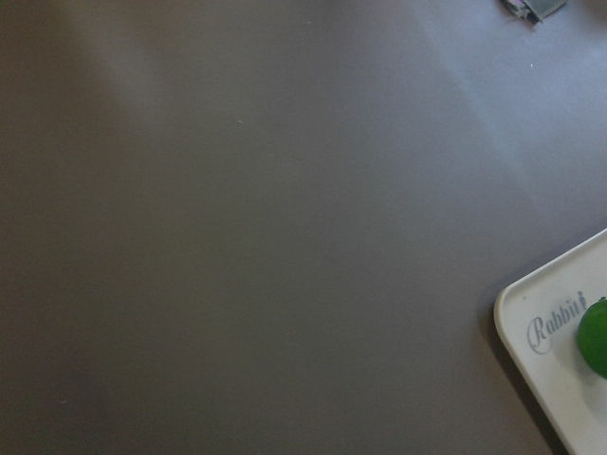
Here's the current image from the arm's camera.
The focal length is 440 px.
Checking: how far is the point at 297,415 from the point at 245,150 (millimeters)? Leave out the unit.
200
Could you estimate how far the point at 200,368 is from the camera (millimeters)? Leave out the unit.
281
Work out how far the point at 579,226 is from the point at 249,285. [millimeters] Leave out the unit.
339
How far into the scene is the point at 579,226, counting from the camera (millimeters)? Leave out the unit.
438
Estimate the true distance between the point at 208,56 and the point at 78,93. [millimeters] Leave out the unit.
109
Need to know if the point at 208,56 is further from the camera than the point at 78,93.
yes
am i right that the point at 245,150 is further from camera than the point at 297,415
yes
